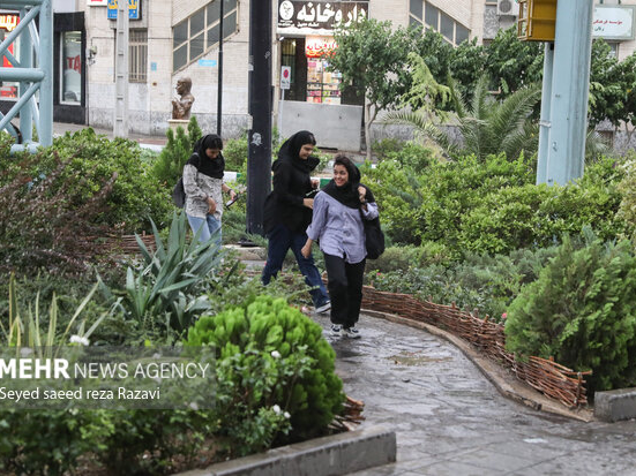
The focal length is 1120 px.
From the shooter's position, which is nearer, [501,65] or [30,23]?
[30,23]

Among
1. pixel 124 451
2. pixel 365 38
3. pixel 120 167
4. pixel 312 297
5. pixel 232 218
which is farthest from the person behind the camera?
pixel 365 38

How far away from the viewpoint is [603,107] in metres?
32.0

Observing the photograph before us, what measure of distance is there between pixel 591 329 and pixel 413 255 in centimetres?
449

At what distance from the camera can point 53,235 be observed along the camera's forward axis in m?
8.12

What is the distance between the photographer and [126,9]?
3250 cm

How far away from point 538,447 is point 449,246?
6.27 meters

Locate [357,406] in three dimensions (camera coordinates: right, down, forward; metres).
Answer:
(0.24, 1.02, 6.76)

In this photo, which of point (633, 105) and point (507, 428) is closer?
point (507, 428)

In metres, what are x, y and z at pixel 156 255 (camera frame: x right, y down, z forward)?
(-1.23, 0.13, 8.56)

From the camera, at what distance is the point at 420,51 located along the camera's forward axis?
39.1 meters

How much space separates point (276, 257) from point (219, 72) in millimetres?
25308

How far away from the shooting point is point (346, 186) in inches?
403

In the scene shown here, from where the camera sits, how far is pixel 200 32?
46.6m

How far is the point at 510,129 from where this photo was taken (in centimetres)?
1810

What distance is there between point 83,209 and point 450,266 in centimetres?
530

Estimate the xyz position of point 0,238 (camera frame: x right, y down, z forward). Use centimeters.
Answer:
(-227, 0, 804)

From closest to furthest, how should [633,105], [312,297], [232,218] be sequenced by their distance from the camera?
1. [312,297]
2. [232,218]
3. [633,105]

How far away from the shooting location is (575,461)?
6.65 meters

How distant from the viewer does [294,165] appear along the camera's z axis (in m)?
11.0

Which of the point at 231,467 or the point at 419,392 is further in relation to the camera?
the point at 419,392

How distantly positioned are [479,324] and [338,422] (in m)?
3.67

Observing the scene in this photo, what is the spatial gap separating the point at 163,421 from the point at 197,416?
0.67ft
